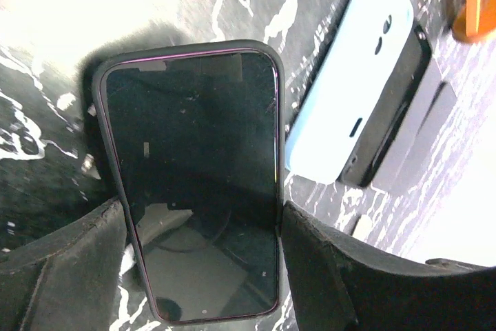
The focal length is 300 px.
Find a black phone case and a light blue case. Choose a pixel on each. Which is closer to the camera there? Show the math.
Black phone case: at (381, 127), depth ≈ 29.2 cm
Light blue case: at (341, 100), depth ≈ 22.7 cm
Compare the depths: 22.7 < 29.2
Answer: light blue case
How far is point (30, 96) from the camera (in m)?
0.109
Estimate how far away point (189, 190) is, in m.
0.133
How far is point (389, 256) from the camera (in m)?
0.077
